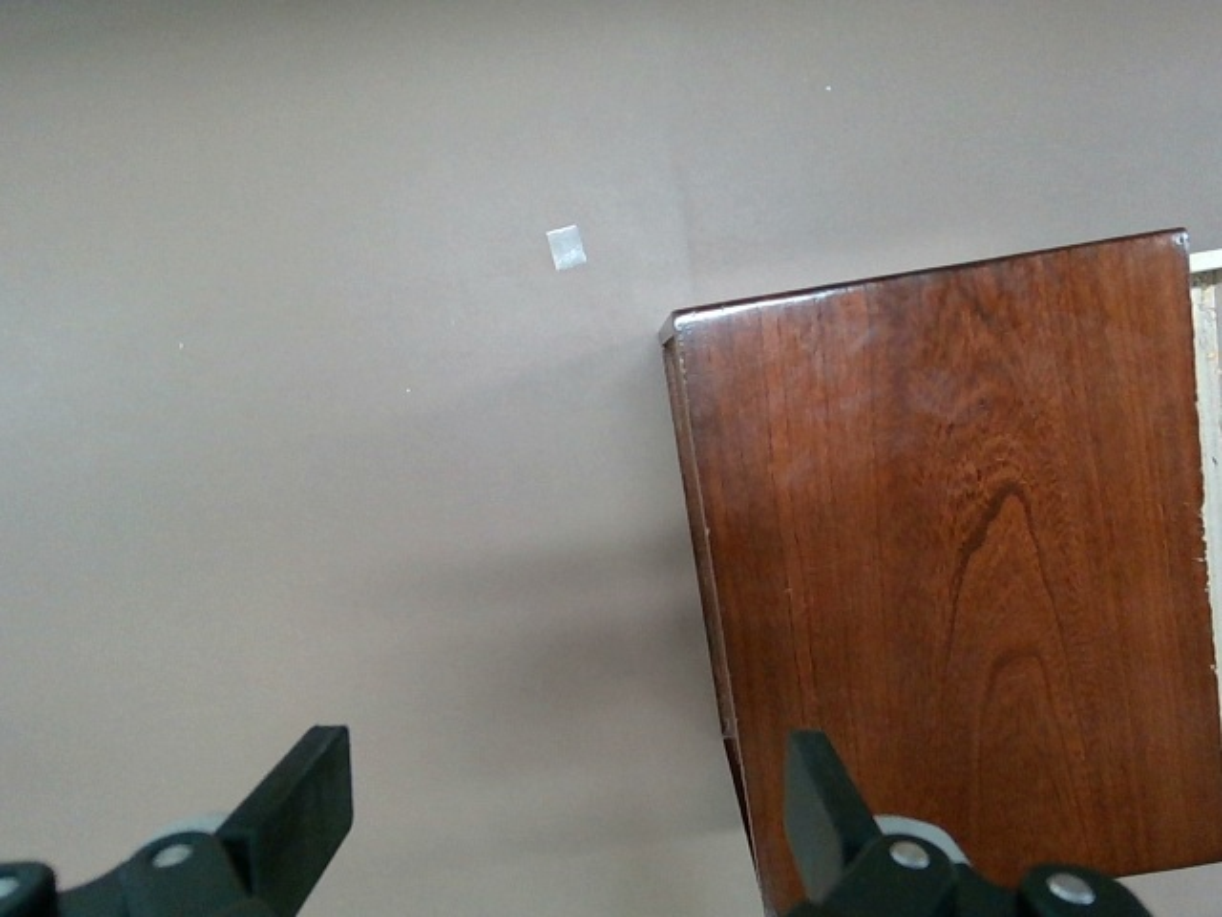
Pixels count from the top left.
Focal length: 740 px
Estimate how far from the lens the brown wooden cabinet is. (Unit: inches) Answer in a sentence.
From where the picture was taken, the brown wooden cabinet is about 15 inches away.

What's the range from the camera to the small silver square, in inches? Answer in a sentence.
The estimated depth of the small silver square from the camera is 22 inches.

